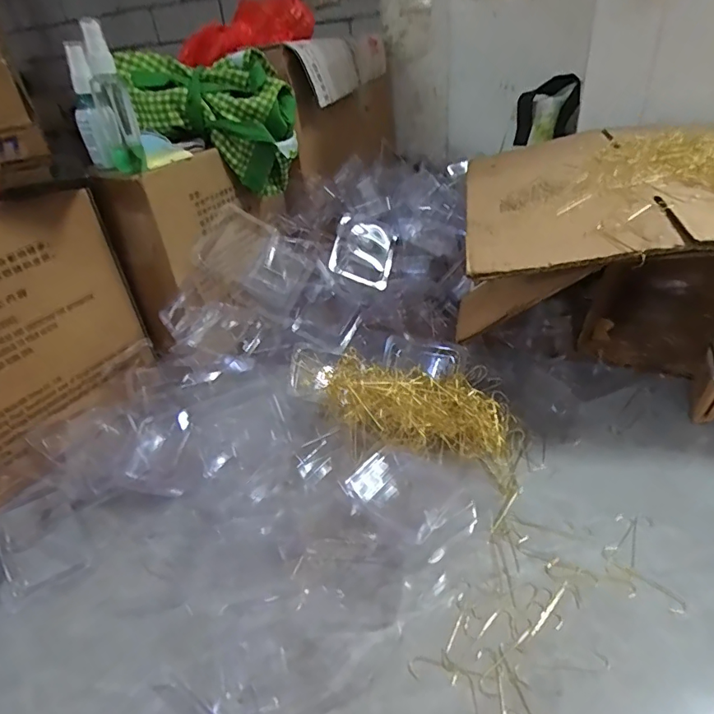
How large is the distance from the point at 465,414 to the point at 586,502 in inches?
5.21

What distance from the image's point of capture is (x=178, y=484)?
486 mm

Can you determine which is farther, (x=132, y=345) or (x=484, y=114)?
(x=484, y=114)

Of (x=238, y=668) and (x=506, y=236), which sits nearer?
(x=238, y=668)

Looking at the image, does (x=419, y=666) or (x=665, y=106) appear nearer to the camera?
(x=419, y=666)

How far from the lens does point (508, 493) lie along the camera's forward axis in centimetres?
45.1

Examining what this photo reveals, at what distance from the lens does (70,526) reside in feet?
1.542

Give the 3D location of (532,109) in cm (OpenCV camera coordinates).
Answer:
(28.1, -39.5, 76.9)

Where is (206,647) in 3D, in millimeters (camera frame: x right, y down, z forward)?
(-112, 216, 358)

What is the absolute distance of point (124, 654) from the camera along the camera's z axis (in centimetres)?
36.2

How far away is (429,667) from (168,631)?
0.658 feet

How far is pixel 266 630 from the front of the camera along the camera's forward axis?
0.364 meters

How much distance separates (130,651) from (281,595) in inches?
4.61

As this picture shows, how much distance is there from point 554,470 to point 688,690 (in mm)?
196

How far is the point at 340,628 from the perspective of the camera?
363 mm

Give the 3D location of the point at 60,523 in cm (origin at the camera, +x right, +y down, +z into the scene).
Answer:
(-29.0, 16.3, 47.0)

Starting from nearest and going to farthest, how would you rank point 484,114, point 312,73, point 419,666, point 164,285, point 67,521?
point 419,666
point 67,521
point 164,285
point 312,73
point 484,114

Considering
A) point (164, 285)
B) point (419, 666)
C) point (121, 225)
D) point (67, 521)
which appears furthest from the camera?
point (164, 285)

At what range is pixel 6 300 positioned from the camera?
468mm

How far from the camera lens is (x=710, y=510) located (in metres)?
0.419

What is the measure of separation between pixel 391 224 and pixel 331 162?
0.187 m

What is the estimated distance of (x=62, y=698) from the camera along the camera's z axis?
0.341 m

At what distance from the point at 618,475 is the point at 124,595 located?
45.9 cm
